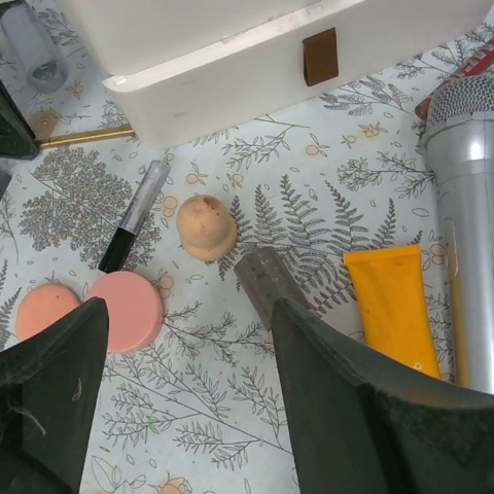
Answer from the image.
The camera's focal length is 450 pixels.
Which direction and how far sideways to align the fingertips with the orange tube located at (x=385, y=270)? 12.0 cm right
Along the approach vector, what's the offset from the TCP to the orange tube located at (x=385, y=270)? 8.5 cm
